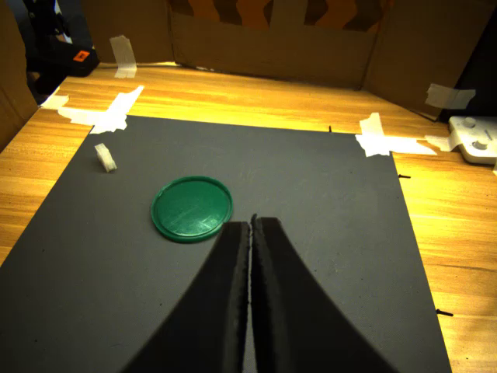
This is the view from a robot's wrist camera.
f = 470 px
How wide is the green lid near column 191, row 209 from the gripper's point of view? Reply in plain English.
73 millimeters
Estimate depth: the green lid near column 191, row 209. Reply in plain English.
Around 428 millimeters.
